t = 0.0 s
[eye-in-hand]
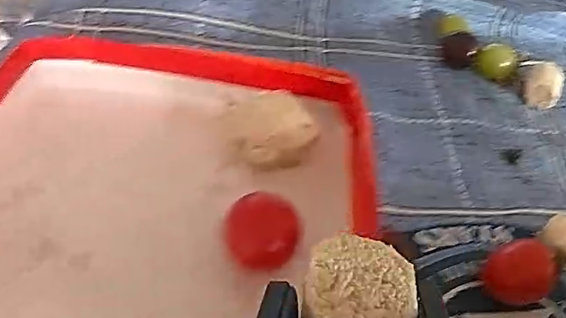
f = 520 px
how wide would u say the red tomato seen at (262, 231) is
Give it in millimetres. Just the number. 32
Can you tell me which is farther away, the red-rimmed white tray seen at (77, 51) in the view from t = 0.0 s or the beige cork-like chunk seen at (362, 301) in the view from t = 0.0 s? red-rimmed white tray
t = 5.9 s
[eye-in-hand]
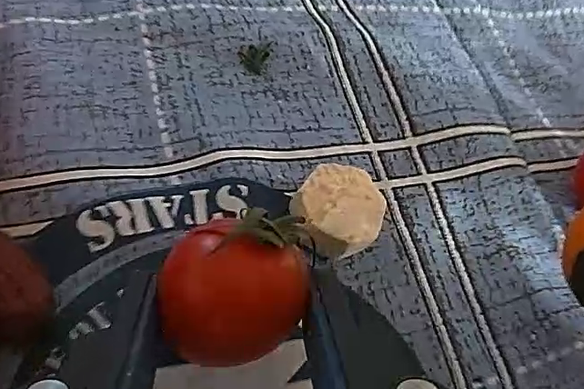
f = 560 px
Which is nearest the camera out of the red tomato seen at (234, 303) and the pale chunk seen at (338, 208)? red tomato
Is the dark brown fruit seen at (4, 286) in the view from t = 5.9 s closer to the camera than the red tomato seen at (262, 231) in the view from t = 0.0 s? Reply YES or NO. YES
